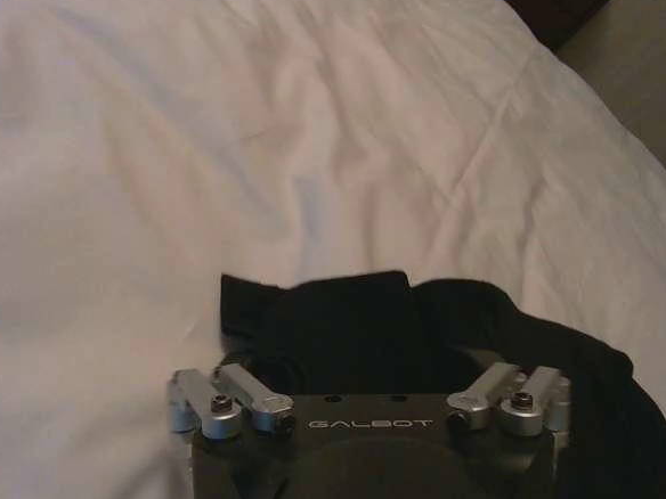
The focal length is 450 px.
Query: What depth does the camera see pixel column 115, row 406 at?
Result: 0.162m
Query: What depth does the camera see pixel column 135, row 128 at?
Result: 0.242m
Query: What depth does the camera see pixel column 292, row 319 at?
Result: 0.217m
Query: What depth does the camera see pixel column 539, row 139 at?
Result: 0.647m
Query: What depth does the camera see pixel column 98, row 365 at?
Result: 0.167m
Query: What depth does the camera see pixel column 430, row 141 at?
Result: 0.424m
